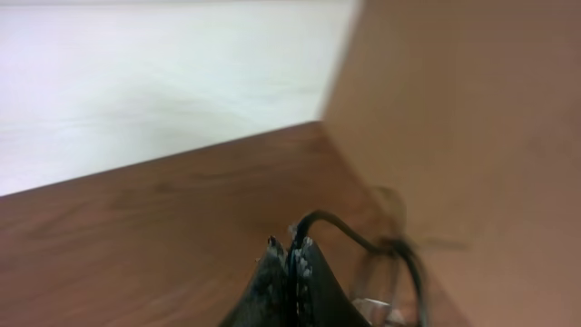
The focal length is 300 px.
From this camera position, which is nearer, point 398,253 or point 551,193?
point 551,193

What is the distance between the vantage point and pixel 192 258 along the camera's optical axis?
22.27 inches

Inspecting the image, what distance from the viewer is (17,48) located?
0.397m

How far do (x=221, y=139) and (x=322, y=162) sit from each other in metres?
0.271

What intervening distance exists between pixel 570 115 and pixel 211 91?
577mm

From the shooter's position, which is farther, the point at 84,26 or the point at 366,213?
the point at 366,213

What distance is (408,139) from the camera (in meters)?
0.610

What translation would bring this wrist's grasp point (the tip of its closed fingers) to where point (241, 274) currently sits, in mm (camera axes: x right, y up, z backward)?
(-89, -182, -470)

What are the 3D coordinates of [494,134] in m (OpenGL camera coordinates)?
(0.325, 0.043, -0.459)

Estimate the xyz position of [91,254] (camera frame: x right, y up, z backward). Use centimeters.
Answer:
(-35.9, -16.9, -53.3)

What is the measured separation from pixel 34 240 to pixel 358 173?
705 millimetres

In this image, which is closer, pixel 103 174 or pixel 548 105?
pixel 548 105

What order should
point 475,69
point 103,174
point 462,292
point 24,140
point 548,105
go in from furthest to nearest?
point 103,174 → point 462,292 → point 24,140 → point 475,69 → point 548,105

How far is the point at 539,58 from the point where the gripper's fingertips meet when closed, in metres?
0.471

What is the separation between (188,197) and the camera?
0.645m

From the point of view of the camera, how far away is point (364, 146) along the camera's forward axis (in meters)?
0.736

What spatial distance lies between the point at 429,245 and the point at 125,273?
2.012 feet

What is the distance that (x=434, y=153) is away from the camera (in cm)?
56.6

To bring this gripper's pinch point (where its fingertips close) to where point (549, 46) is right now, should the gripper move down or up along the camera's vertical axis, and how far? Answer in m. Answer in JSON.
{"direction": "up", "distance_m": 0.181}

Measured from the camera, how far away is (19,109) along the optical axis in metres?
0.455

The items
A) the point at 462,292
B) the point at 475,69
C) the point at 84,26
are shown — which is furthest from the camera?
the point at 462,292

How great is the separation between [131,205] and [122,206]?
0.056 ft

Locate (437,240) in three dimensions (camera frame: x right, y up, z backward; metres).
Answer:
(0.316, -0.165, -0.619)

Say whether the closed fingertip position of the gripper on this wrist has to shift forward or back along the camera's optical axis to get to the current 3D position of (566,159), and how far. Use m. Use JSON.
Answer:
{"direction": "forward", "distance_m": 0.295}

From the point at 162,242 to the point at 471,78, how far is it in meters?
0.619

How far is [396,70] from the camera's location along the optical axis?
58.6 cm

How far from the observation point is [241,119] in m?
0.718
